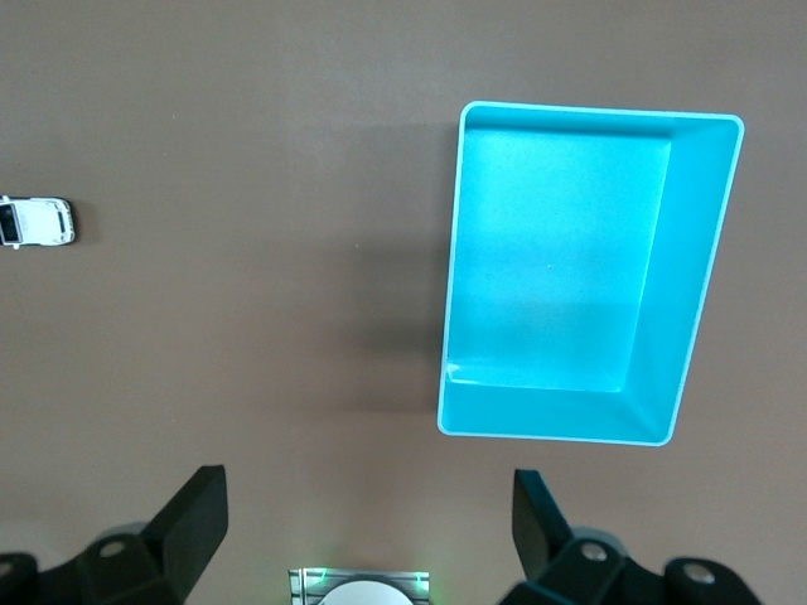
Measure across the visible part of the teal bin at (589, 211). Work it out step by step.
Physical size ≈ 25.1 cm
Opposite edges: (450, 264), (707, 283)
Size in pixels = √((707 - 450)² + (283 - 264)²) = 258 px
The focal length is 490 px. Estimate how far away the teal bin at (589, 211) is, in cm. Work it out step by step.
Distance from the camera = focal length × physical size / size in pixels = 490 × 25.1 / 258 = 47.7 cm
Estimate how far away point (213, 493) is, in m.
0.140
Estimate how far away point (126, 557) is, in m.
0.104
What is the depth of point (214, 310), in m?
0.573
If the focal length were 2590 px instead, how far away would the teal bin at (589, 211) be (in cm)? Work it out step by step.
Distance from the camera = focal length × physical size / size in pixels = 2590 × 25.1 / 258 = 252.0 cm
